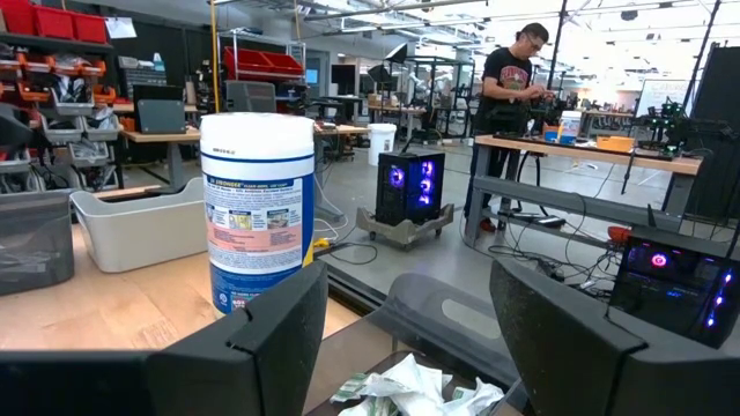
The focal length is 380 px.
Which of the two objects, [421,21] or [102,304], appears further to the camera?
[421,21]

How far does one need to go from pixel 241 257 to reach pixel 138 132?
2644 millimetres

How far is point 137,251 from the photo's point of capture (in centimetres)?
49.5

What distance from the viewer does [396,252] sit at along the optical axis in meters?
2.54

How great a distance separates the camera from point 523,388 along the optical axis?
30.1 cm

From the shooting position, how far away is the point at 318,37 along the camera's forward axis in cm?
492.9

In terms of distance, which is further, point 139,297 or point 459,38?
point 459,38

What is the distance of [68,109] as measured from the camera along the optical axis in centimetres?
212.7

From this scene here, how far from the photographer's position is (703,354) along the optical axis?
5.6 centimetres

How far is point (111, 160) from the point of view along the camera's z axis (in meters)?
2.50

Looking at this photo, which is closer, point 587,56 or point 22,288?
point 22,288

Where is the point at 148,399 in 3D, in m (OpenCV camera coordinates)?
(-0.022, 0.019, 0.037)

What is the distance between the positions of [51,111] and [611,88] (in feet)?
17.82

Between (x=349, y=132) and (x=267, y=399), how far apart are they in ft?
10.38

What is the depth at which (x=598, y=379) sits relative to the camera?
0.06 meters

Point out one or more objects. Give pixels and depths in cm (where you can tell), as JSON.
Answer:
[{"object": "person", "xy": [509, 81]}, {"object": "workbench", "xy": [578, 149], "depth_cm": 176.9}, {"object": "PC tower", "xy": [411, 185], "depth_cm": 238.5}]

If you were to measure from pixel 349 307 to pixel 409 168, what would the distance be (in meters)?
1.95

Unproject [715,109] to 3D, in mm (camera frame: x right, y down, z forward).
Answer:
(2451, -716, 2661)
